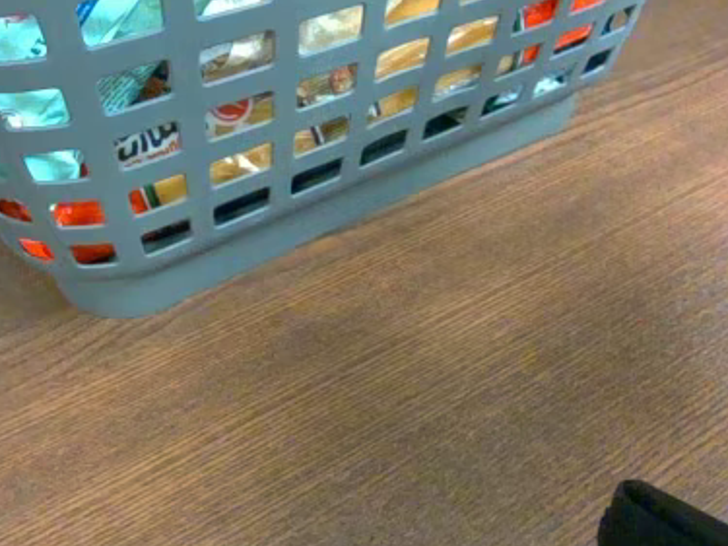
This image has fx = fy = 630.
**Can you estimate how far point 538,90 is from point 534,162, in millimeters? Roughly is fine. Return JSON.**
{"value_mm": 45}

**How far does the camera sit from point 624,138, in millimeters? Roughly is fine. Return JSON.**
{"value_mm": 398}

**what depth is point 519,443 at
Report lengths in millimeters. Roughly is fine. Return JSON.**
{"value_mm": 249}

**What depth would a depth sensor at the camera report for point 534,162, in millimeters? Roughly is fine. Return JSON.**
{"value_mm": 376}

**Which of these two is further from the camera: point 538,90, point 461,313? Return JSON.**
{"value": "point 538,90"}

**Please determine how far apart point 624,138 and point 519,443 are. Report lengths in millimeters. Roughly is fine. Return JSON.**
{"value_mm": 229}

**need distance point 461,313 to point 501,403
Report lengths in millimeters. Roughly is fine. Return JSON.**
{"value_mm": 48}

**What's the depth of point 121,255 in this frame, in millimeters? Roughly is fine. Return JSON.**
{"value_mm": 238}

